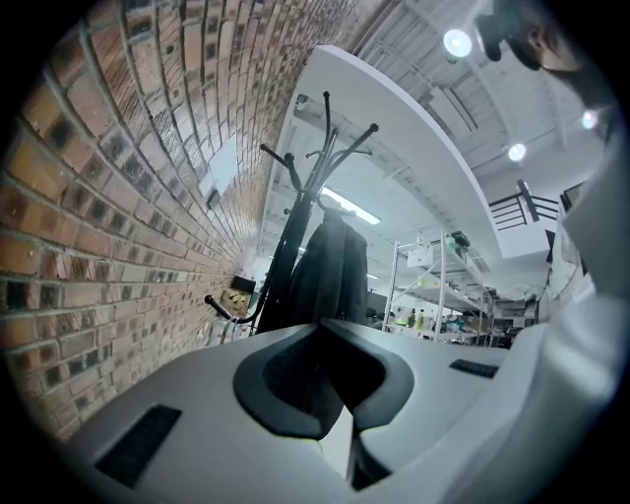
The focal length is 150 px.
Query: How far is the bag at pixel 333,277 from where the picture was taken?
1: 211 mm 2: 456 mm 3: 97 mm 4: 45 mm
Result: 1
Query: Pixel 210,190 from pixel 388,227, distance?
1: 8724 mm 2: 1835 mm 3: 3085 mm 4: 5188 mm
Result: 3
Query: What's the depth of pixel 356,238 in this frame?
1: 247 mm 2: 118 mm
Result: 1
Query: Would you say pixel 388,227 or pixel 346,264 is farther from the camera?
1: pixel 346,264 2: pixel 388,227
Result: 2
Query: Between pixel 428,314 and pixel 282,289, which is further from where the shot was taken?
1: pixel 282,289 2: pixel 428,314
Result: 2
